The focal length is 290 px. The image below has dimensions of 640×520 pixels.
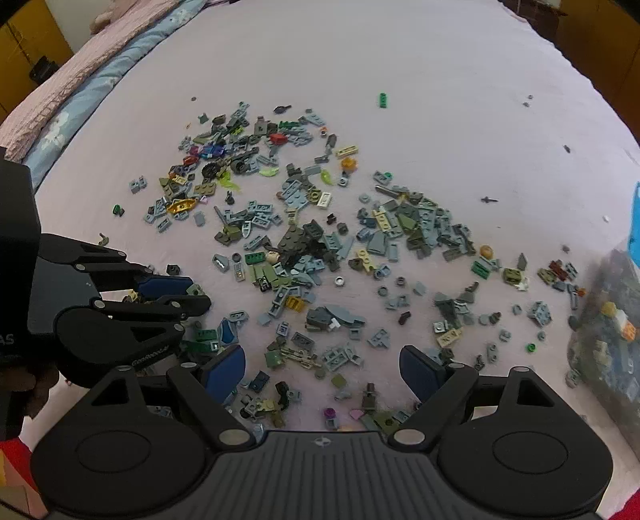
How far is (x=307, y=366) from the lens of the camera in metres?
0.212

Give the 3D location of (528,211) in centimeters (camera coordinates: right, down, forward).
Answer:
(20.9, -6.9, 24.6)

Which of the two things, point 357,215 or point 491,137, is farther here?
point 491,137

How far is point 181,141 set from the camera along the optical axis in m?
0.336

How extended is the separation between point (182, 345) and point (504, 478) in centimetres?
23.7

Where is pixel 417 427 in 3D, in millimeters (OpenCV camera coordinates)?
(21, 34, 60)

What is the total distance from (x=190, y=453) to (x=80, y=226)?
0.418 meters

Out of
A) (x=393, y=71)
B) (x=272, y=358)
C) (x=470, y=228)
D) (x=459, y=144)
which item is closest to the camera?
(x=272, y=358)

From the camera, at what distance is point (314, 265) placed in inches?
9.38

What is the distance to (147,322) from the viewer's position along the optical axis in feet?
0.515

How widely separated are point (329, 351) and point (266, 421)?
7.1 centimetres

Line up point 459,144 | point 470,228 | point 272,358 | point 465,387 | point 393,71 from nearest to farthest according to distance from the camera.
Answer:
point 465,387
point 272,358
point 470,228
point 459,144
point 393,71

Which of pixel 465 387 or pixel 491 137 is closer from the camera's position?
pixel 465 387

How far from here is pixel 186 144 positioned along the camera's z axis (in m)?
0.324

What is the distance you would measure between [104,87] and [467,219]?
0.908 m

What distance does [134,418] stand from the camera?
55 millimetres

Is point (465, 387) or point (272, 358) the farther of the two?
point (272, 358)

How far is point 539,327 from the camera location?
202 millimetres

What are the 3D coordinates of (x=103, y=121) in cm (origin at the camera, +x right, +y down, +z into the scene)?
(-48.0, -34.4, 44.5)

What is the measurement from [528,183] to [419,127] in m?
0.141

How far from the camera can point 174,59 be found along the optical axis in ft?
1.694

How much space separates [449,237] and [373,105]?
20.7cm

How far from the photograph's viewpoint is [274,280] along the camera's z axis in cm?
24.1
